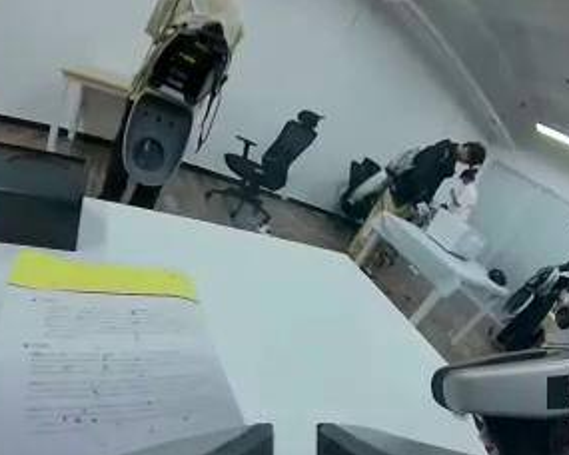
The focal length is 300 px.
Of the spot at (394, 312) and the spot at (72, 96), the more distant from the viewpoint is the spot at (72, 96).
The spot at (254, 248) sits fifty-nine centimetres from the camera.
The distance between the lens and the spot at (438, 426) is thirty-five centimetres.
